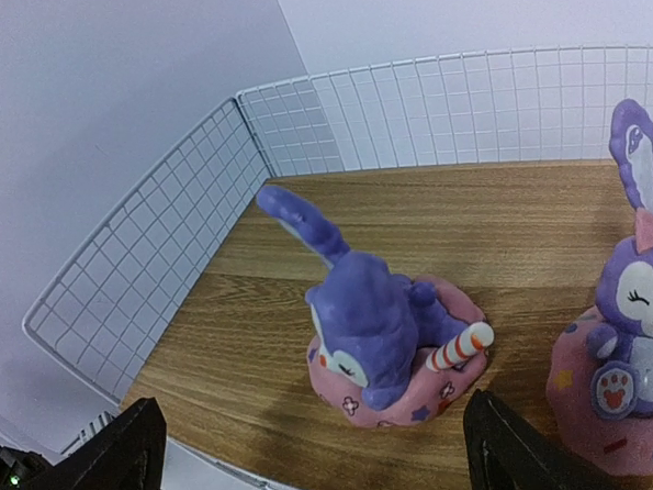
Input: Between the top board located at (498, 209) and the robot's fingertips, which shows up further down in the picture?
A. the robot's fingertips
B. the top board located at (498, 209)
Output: A. the robot's fingertips
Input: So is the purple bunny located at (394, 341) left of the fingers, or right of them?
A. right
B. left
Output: A. right
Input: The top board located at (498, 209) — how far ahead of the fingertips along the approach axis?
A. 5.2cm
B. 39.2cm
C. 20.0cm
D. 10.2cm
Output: D. 10.2cm
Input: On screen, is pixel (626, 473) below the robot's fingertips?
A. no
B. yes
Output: B. yes
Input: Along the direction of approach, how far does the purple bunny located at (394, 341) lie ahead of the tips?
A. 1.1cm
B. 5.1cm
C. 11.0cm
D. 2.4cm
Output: A. 1.1cm
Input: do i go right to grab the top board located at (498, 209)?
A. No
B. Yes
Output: B. Yes
